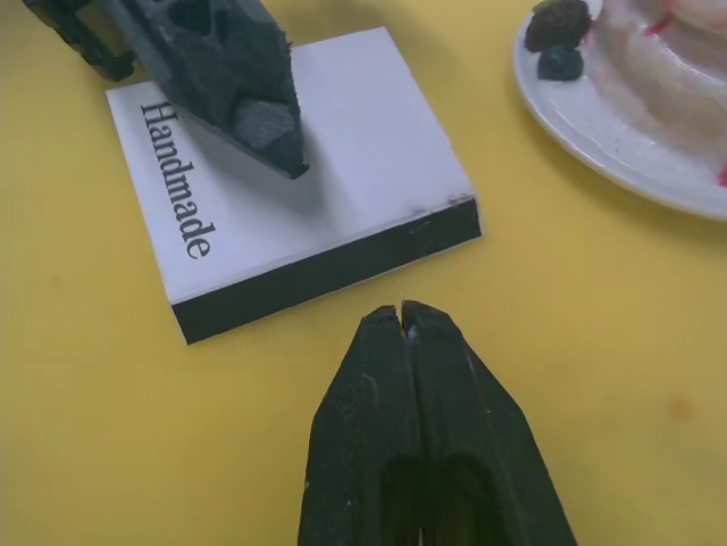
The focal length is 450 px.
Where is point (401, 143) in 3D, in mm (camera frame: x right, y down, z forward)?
(12, -40, 137)

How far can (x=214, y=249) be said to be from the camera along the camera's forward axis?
11.7cm

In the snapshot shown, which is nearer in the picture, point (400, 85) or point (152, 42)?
point (152, 42)

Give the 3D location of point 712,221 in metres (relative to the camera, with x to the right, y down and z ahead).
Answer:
(0.115, -0.017, 0.144)

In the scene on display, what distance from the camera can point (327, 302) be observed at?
12.3 cm

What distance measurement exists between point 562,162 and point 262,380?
122mm

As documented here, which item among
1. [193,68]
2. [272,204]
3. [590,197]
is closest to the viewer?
[193,68]

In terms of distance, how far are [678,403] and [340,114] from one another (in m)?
0.12

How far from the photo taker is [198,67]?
9.8 centimetres

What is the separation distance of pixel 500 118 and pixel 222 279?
11.5cm

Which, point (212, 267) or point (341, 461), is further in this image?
point (212, 267)

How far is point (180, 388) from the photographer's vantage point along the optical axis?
0.11m

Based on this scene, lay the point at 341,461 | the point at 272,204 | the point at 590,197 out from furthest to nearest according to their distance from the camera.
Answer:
1. the point at 590,197
2. the point at 272,204
3. the point at 341,461

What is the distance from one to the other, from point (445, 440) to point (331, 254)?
0.07 meters

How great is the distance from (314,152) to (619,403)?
107 millimetres

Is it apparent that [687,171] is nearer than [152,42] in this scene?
No

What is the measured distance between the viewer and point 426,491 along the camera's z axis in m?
0.06

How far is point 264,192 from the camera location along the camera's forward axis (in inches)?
4.90

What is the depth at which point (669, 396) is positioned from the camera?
11.4 centimetres

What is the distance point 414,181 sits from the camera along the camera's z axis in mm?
131

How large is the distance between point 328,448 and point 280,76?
0.267ft

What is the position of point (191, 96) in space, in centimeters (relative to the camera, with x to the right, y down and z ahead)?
(-3.9, -4.1, 10.2)

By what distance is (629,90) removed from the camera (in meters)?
0.13
